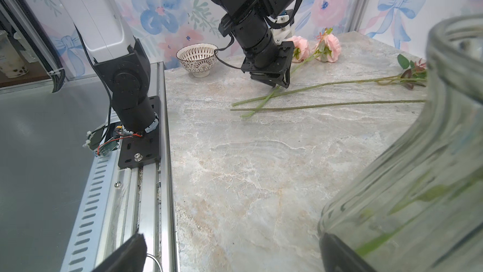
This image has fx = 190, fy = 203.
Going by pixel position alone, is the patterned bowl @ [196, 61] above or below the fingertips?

Above

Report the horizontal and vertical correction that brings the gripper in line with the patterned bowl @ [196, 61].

Left 9 cm, up 3 cm

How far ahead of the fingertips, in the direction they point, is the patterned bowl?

44 cm

